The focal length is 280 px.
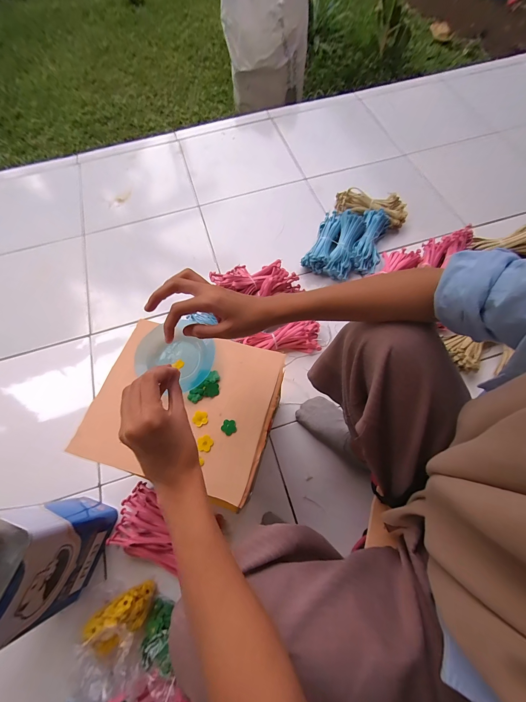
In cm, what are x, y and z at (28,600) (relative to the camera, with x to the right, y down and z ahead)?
(-34.4, 36.6, 41.1)

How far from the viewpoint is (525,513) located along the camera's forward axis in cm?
14.1

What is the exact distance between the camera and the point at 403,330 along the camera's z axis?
0.323 metres

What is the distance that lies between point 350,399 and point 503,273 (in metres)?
0.215

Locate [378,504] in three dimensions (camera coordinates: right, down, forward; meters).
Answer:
(0.202, 0.269, 0.491)

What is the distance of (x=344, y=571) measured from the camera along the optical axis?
1.070 feet

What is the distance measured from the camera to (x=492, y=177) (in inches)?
44.66

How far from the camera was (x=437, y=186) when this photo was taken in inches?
44.29

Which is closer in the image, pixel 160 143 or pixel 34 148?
pixel 160 143

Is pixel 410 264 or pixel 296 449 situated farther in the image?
pixel 410 264

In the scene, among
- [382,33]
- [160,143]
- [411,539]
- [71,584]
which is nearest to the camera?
[411,539]

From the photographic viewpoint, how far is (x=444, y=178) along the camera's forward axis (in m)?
1.096

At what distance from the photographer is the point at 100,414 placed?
45.5cm

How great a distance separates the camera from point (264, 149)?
1.114 metres

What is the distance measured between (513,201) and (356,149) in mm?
726

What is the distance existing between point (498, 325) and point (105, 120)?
203.5 cm

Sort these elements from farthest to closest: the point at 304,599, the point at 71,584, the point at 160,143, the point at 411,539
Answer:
the point at 160,143 > the point at 71,584 > the point at 411,539 > the point at 304,599

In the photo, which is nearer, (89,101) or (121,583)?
(121,583)

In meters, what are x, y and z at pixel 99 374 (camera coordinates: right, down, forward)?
(-0.434, 0.063, 0.747)

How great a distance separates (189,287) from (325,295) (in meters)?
0.156

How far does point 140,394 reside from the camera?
0.869ft

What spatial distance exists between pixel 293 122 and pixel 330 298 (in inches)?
48.63

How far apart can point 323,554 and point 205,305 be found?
0.362 meters
